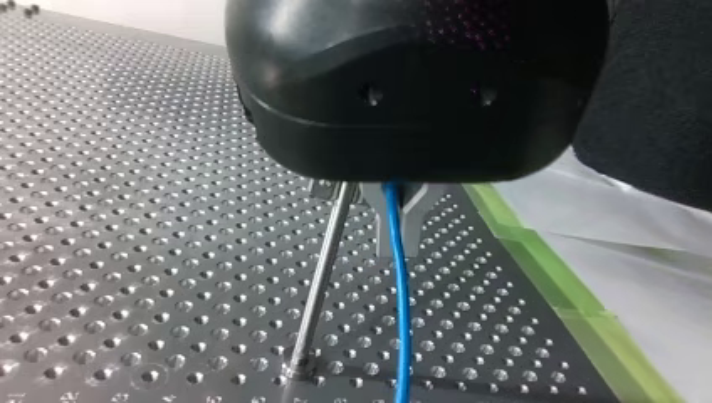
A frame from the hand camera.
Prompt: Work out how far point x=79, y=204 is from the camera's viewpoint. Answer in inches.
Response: Approx. 13.3 inches.

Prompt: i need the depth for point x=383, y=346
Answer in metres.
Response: Approx. 0.294 metres.

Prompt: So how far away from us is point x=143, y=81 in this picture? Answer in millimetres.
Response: Approx. 568 millimetres.

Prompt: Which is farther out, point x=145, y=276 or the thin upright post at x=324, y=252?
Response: Point x=145, y=276.

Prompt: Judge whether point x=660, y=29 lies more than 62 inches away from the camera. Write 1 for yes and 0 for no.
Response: 0

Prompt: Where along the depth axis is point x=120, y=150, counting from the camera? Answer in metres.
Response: Approx. 0.416 metres.

